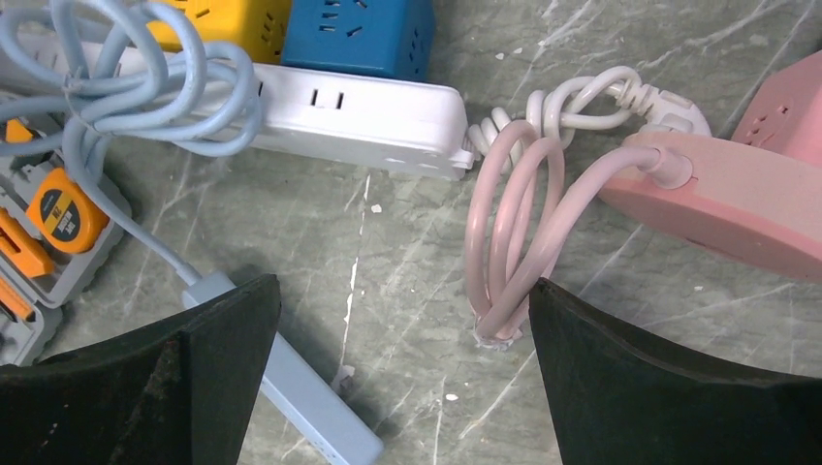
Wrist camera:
> How far do the fingertips need to slide left or right to match up with the tape measure located at [64, 213]?
Left: 261 mm.
> if the hand moves 200 mm straight ahead, does it still fall short of the tape measure located at [64, 213]
Nope.
